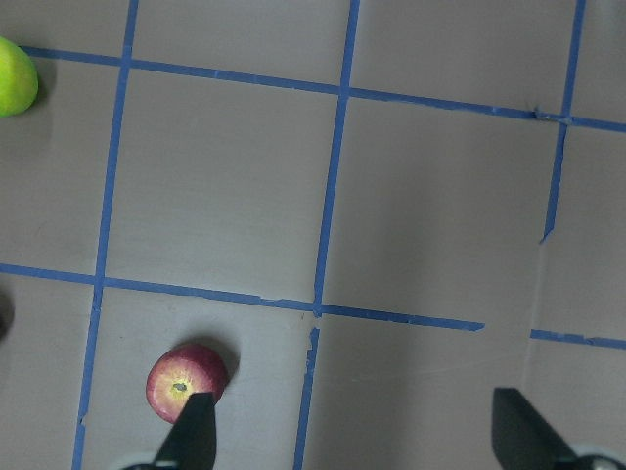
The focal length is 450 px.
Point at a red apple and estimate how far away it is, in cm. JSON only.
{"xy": [192, 367], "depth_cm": 43.7}
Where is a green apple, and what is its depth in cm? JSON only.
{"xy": [18, 72], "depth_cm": 45.3}
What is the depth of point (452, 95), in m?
0.494
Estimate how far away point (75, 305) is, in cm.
49.3
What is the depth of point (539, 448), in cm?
11.3
